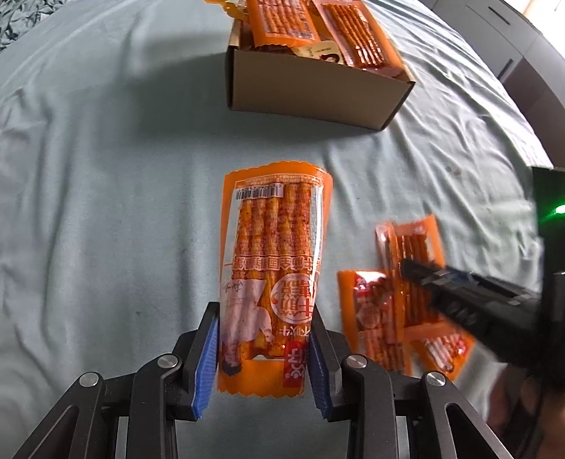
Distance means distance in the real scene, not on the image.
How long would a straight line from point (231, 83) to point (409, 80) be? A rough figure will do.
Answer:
170 mm
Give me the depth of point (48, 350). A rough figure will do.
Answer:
138 mm
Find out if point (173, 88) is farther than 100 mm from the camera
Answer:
yes
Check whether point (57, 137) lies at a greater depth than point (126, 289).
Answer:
yes
